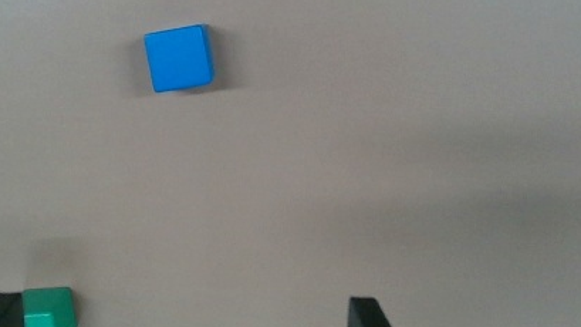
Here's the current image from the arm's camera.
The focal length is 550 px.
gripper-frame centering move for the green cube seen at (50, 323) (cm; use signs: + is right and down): -15.2, 17.8
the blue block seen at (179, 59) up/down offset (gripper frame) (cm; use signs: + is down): -6.8
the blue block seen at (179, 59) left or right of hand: left
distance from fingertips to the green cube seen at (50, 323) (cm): 40.4
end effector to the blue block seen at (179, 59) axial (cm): 30.0
